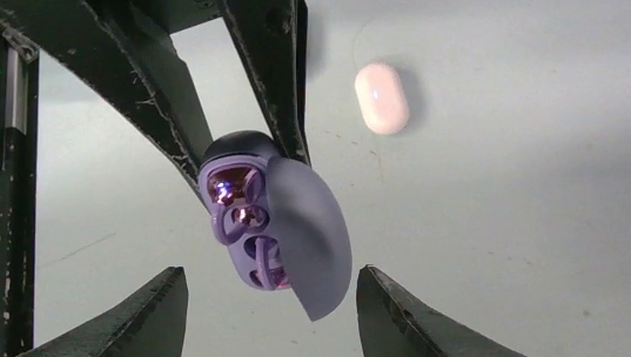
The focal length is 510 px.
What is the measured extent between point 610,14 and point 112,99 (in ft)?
1.641

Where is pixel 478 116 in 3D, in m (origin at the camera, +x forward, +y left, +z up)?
(0.467, -0.143, 0.054)

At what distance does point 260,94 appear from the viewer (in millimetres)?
159

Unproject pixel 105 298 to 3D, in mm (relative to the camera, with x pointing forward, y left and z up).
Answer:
(408, 178, -102)

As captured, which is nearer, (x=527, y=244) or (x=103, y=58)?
(x=103, y=58)

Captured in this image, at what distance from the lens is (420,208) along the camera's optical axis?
43.9cm

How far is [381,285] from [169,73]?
0.098 metres

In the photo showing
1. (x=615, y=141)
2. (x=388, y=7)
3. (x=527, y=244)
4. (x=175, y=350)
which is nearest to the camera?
(x=175, y=350)

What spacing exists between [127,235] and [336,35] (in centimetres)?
26.6

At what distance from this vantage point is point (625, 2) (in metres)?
0.506

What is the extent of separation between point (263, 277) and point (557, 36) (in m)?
0.429

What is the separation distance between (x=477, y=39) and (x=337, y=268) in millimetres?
393

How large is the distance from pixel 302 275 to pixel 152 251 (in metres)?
0.299

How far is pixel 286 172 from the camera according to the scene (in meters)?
0.155

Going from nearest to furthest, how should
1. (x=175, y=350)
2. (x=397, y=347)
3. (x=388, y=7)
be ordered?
(x=397, y=347) → (x=175, y=350) → (x=388, y=7)

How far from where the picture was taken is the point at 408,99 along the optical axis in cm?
47.1

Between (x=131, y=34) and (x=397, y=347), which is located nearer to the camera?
(x=397, y=347)

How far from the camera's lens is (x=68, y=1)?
116mm

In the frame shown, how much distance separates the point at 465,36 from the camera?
492 millimetres

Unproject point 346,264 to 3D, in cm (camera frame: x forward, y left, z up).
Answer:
(16.3, -1.0, -2.8)

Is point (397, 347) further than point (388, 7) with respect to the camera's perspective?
No

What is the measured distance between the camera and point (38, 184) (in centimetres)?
43.9

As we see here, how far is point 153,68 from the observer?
15.2 centimetres
